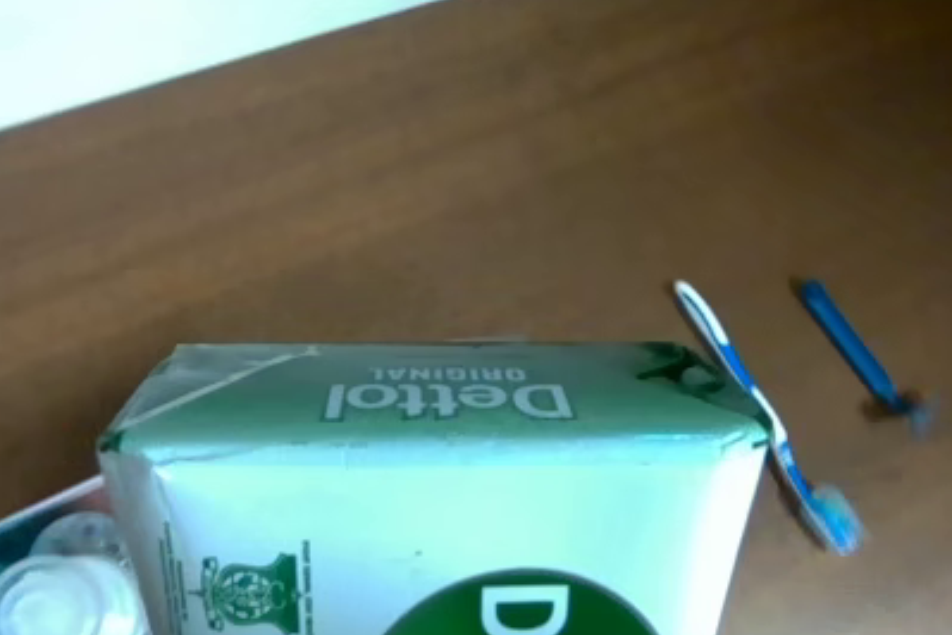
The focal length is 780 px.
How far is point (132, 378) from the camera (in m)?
0.433
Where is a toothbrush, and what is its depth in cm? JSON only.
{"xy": [833, 523], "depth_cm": 46.6}
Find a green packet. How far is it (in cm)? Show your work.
Location: (435, 521)
Edge pixels: (141, 583), (726, 583)
Span in pixels = 726 - 141 = 585 px
True span: about 5.0 cm
Distance = focal length * true span / span in pixels = 780 * 5.0 / 585 = 6.7 cm
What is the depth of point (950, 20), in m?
0.612
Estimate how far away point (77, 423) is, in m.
0.421
